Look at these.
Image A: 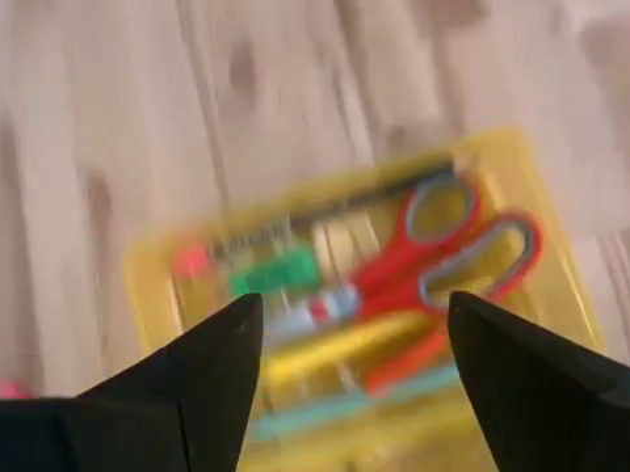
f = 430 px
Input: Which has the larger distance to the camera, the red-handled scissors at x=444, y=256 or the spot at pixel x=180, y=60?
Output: The spot at pixel x=180, y=60.
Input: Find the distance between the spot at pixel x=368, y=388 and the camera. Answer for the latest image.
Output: 22.5 cm.
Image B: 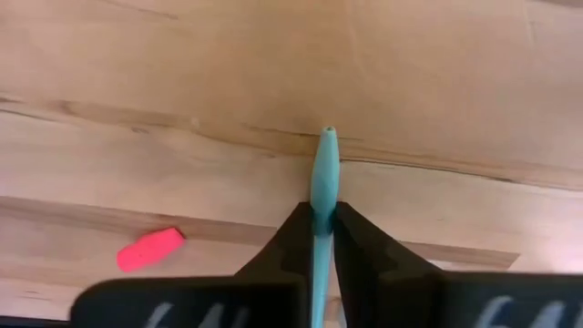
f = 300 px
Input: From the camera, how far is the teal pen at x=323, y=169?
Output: 9.3 cm.
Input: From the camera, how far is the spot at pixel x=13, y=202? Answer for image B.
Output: 11.0 cm.
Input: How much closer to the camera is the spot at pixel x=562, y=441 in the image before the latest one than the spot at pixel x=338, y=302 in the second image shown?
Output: 8.1 cm.
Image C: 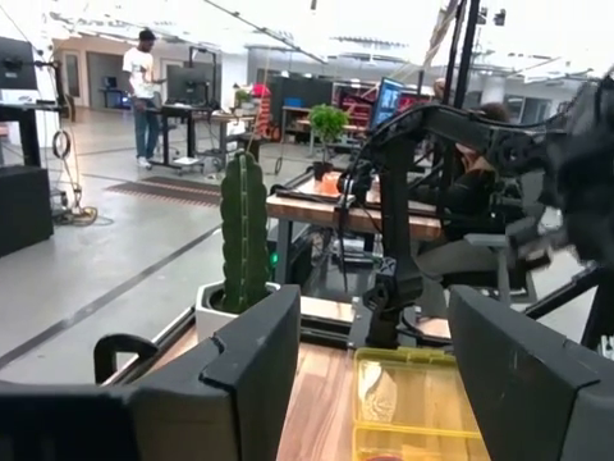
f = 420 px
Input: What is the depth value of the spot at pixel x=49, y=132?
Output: 414.1 cm.
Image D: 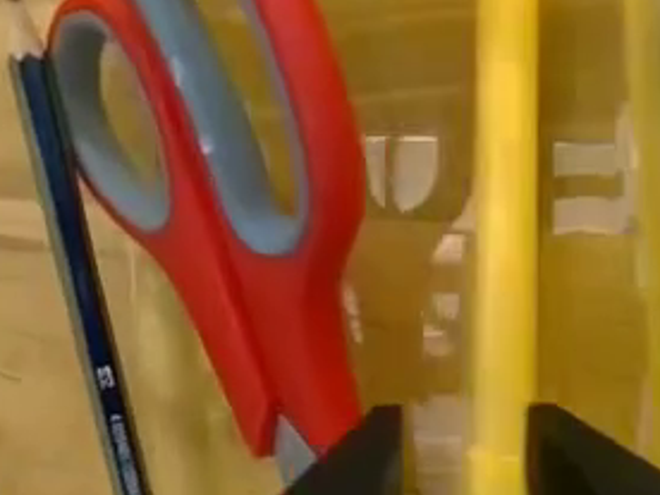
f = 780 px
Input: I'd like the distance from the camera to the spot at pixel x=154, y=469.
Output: 18.2 cm.
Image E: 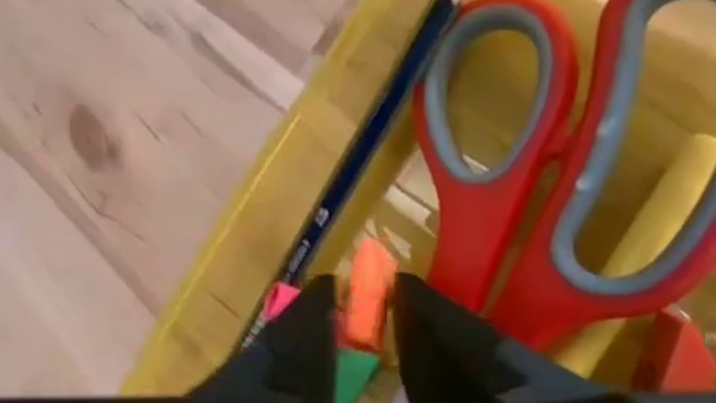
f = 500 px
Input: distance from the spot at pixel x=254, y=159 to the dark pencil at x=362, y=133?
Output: 3.8 cm.
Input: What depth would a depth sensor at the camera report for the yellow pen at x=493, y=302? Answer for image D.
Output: 11.4 cm.
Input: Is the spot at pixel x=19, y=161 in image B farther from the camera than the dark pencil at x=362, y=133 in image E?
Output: No.
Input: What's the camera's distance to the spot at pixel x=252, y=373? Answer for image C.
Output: 6.7 cm.
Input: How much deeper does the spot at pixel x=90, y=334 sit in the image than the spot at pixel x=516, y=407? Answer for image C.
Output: 228.5 cm.
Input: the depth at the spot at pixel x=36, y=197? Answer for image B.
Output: 10.8 cm.
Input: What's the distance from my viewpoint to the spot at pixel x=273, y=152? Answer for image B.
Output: 9.5 cm.
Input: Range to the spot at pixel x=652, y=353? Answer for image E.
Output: 10.2 cm.
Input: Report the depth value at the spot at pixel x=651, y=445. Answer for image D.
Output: 11.9 cm.
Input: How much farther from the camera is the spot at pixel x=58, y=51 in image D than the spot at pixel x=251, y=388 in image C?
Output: 7.5 cm.
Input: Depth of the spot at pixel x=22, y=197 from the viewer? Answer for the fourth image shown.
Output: 19.4 cm.
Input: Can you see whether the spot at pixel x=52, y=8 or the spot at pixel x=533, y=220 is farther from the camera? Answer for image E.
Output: The spot at pixel x=52, y=8.
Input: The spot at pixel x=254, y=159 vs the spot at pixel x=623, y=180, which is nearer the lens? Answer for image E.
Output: The spot at pixel x=623, y=180.
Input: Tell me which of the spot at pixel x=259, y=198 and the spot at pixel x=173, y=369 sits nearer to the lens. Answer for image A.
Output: The spot at pixel x=173, y=369.
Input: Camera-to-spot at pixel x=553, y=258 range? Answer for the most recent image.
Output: 9.6 cm.
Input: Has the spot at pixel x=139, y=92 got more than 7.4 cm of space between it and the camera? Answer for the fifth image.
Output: Yes.
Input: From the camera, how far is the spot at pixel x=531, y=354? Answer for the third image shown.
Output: 6.5 cm.
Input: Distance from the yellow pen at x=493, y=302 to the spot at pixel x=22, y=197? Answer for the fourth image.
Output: 12.8 cm.
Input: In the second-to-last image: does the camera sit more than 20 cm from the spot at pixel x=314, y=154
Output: No.
